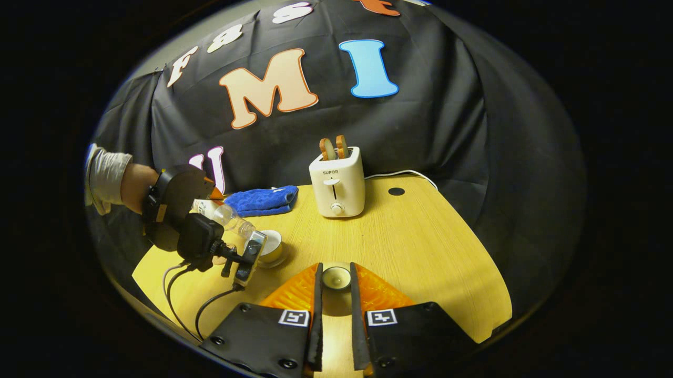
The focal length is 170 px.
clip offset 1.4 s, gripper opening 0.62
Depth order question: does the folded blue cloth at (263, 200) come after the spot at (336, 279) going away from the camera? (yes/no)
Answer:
yes
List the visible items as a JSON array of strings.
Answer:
["toaster", "bread slices", "blue cloth", "wooden table", "black curtain", "colourful letters", "white cable", "gripper fingers", "square printed markers", "hand-held device with cables", "person's arm"]
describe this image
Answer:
A fisheye view over a gripper's orange and black fingers shows a wooden table with a white toaster holding bread, a blue cloth and another hand-held device on the left, in front of a black curtain with colourful letters.
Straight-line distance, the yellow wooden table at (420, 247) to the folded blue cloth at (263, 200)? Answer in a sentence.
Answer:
A straight line from the yellow wooden table at (420, 247) to the folded blue cloth at (263, 200) would be 54.4 centimeters long.
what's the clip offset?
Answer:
1.4 s
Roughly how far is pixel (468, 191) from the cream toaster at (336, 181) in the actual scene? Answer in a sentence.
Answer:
distance from pixel (468, 191) to the cream toaster at (336, 181) is roughly 58.7 centimeters
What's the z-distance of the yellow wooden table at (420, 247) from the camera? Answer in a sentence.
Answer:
Measured from the camera, the yellow wooden table at (420, 247) is 30.3 centimeters away.
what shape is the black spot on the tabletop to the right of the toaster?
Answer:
Oval, roughly round
